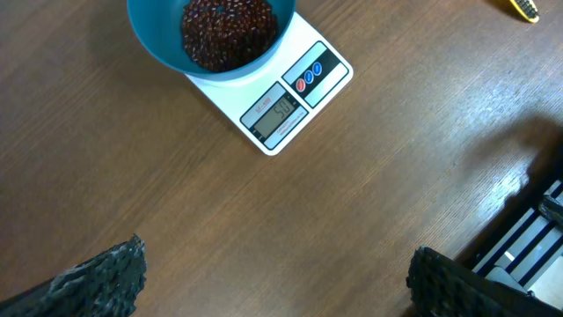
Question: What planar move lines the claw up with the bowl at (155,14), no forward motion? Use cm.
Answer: Just 13.8 centimeters left and 7.8 centimeters up.

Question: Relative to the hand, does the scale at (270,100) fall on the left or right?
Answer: It's left for the scale.

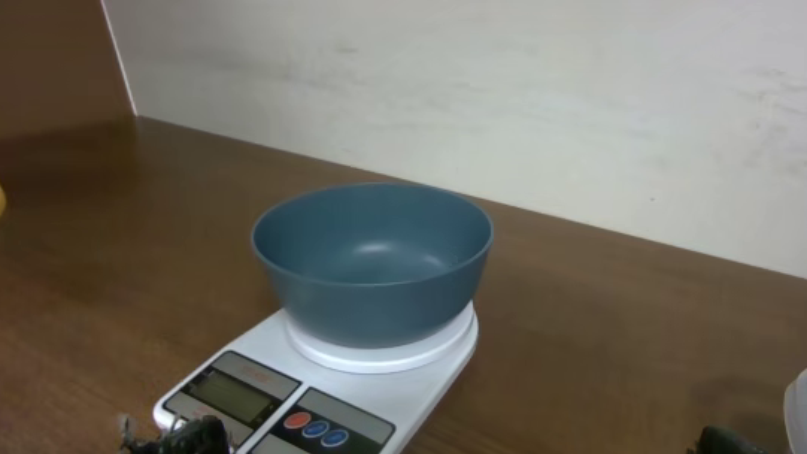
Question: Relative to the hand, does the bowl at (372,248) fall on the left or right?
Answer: It's left for the bowl at (372,248).

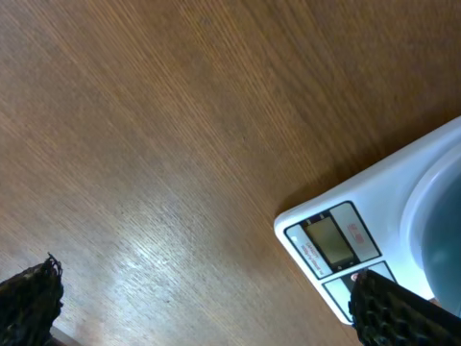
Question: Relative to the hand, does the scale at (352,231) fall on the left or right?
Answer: It's right for the scale.

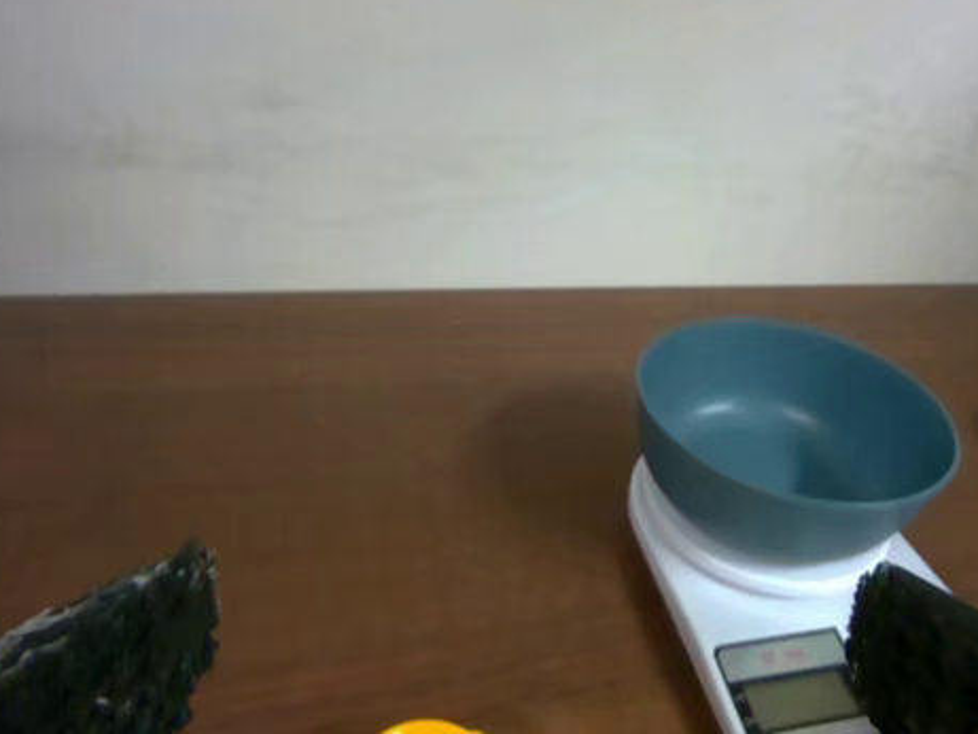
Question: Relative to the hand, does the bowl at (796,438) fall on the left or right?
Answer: It's right for the bowl at (796,438).

